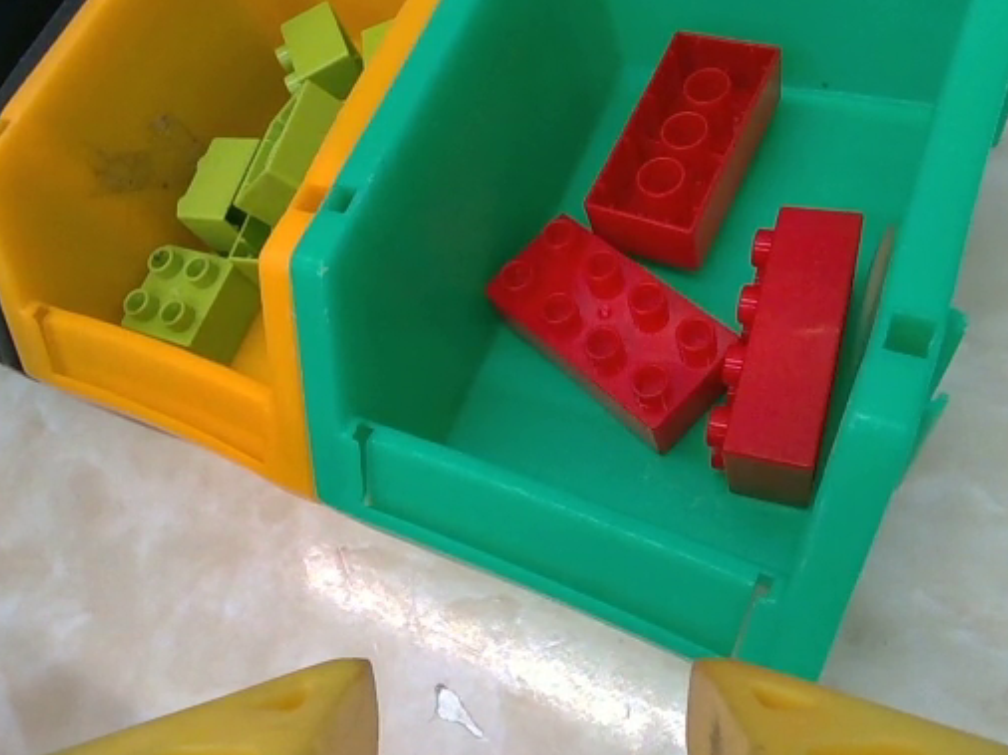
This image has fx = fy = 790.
> Seen from the camera, in which direction would pushing the red lego seen at [662, 196] sideways first bring it nearer to the lime green lego seen at [194, 303]: right or left?
Options: right | left
left
> Suppose someone exchanges the positions of the lime green lego seen at [194, 303] and the red lego seen at [662, 196]; where would the lime green lego seen at [194, 303] sit relative to the red lego seen at [662, 196] in the photo, left or right?
Options: right | left
right
